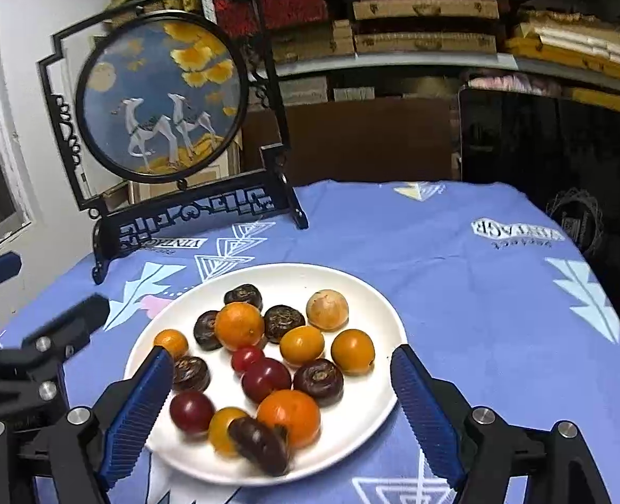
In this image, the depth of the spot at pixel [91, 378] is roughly 11.3 in.
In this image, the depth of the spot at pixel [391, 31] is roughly 38.1 in.
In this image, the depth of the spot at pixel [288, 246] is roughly 19.7 in.
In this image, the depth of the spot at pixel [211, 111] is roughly 19.4 in.
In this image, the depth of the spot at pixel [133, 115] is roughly 18.0 in.
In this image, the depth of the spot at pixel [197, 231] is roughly 23.1 in.
